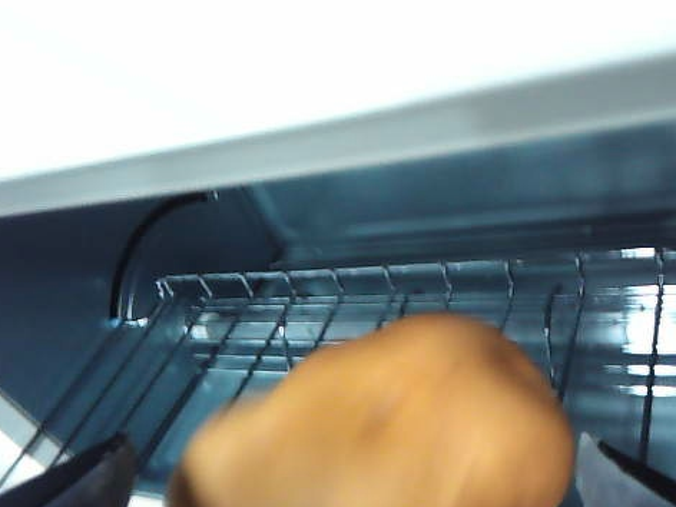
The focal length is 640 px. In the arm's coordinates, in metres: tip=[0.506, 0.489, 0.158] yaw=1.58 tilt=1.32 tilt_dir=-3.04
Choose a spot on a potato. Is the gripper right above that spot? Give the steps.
Potato: pixel (373, 470)
Going straight down, the gripper lands at: (367, 450)
Offset right in the picture ≈ 0.006 m
Offset up in the picture ≈ -0.018 m
Picture right, in the arm's axes = (cos(yaw), sin(yaw)) = (cos(1.58), sin(1.58)) = (-0.009, 1.000)
Picture up, in the arm's axes = (-sin(yaw), cos(yaw)) = (-1.000, -0.009)
Move = offset right × picture right + offset up × picture up = 0.006 × (-0.009, 1.000) + (-0.018) × (-1.000, -0.009) = (0.018, 0.006) m
Goal = tip + move = (0.506, 0.489) + (0.018, 0.006) = (0.524, 0.495) m
Length of the move = √(0.018² + 0.006²) = 0.019 m
Lined up (within 0.02 m)? 0.019 < 0.02, so yes
